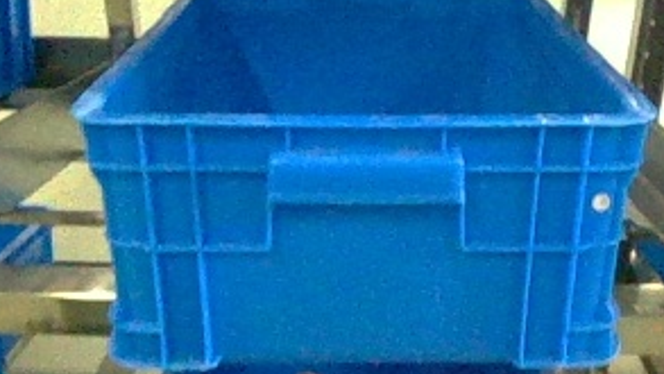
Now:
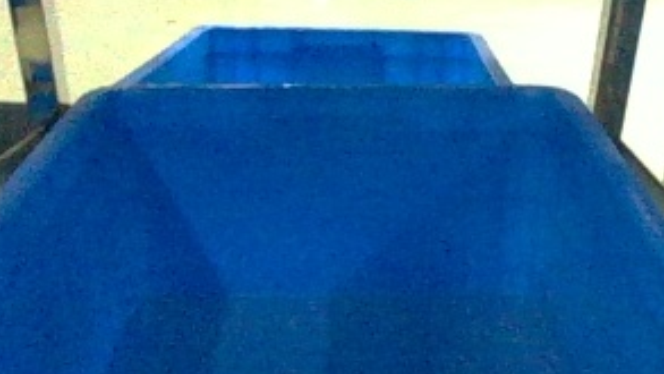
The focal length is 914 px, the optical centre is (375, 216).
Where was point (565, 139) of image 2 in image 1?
[526, 14]
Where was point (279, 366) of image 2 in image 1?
hidden
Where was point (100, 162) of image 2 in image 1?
[203, 27]
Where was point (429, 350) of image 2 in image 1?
hidden
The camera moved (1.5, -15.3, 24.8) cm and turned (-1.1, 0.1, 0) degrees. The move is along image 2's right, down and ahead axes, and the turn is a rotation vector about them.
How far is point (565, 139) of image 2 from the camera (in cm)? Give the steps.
Match in image 1: (526, 14)
Lens distortion: small
Corrected for the turn = (526, 14) rotated by (1.1, -0.1, 0) degrees = (525, -4)
Shift in y = -4 - 139 = -143 px
Pixels from centre = -4 - 216 = -220 px
Depth = (focal length * move down - pixels from centre * move ahead) / shift = (914 * (-15.3) - (-220) * 24.8) / (-143) = (-13984.2 - (-5456)) / (-143) = -8528.2 / (-143) = 59.6 cm
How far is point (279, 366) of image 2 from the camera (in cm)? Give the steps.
Match in image 1: hidden, so can't triangulate
Estimated depth: about 60.3 cm
